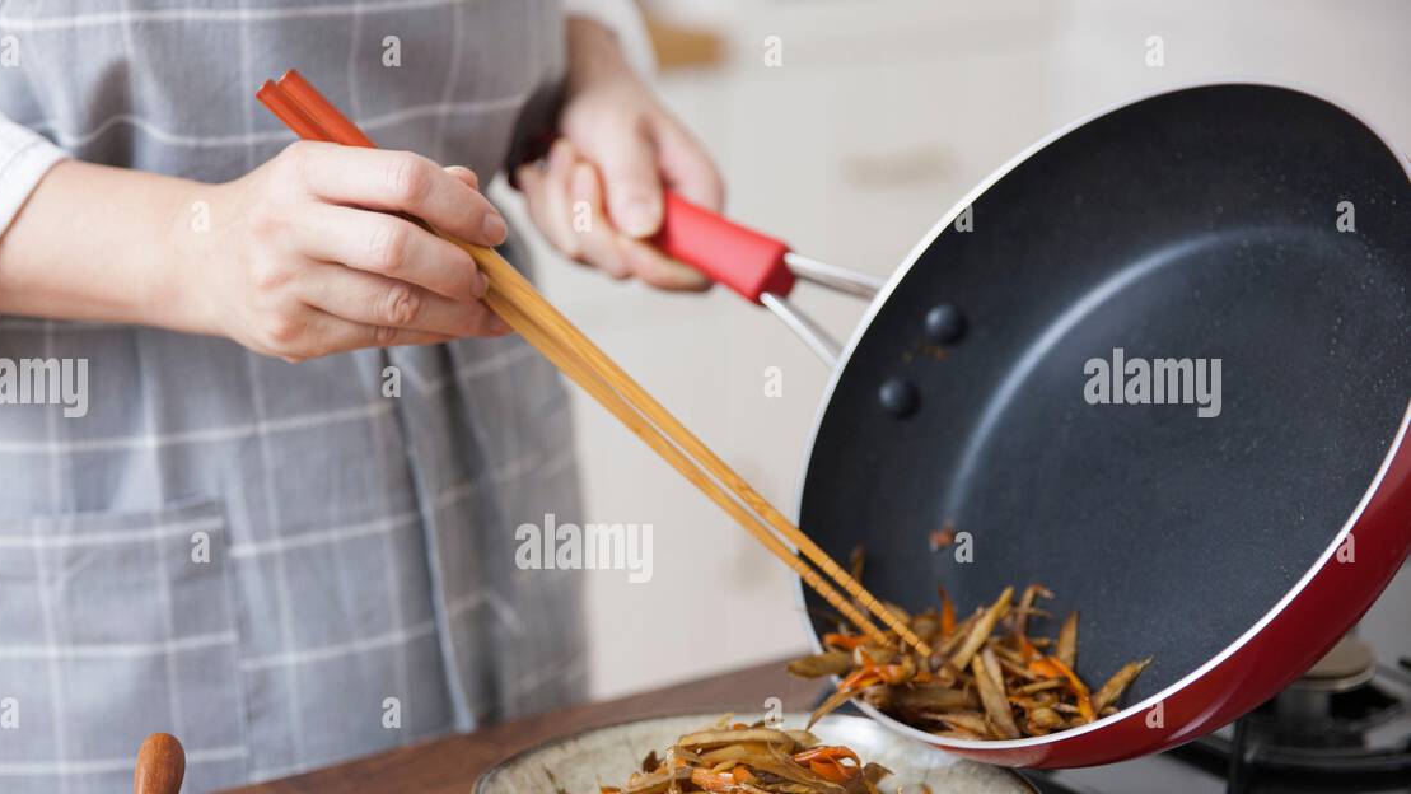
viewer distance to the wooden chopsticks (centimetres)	94
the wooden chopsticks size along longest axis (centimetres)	32
